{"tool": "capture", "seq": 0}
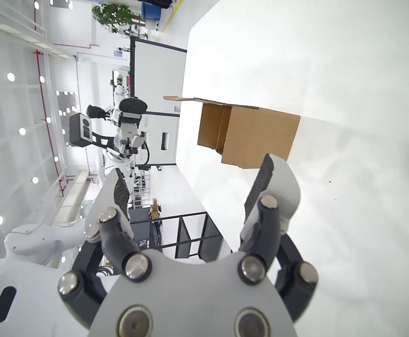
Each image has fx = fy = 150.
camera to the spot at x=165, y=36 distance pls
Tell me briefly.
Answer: About 348.4 cm.
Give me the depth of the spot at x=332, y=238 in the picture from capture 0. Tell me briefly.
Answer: Roughly 17.0 cm from the viewpoint.
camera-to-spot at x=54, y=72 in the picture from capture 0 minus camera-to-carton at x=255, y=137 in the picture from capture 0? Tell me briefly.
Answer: Depth difference is 464.4 cm.
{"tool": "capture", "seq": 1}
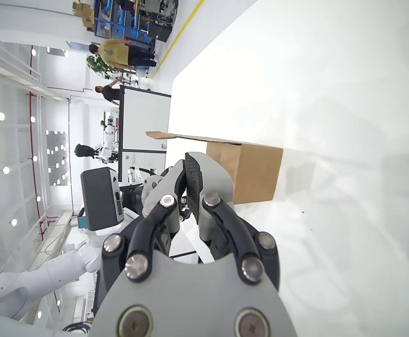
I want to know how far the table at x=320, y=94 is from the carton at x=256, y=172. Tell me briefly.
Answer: Somewhere around 11.8 cm.
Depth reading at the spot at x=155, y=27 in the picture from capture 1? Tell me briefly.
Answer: It's 301.8 cm away.
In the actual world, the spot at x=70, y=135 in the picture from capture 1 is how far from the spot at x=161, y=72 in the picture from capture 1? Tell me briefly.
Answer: Roughly 407.0 cm in a straight line.
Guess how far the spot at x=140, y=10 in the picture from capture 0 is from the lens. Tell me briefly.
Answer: Roughly 413.6 cm from the viewpoint.
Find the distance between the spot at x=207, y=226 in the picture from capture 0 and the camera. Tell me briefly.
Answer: Around 198.5 cm.
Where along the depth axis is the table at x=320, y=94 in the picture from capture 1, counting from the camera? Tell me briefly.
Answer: Close to 16.6 cm.
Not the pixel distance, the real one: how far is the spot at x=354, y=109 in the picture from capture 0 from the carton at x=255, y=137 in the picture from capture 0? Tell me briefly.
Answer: roughly 10.7 cm
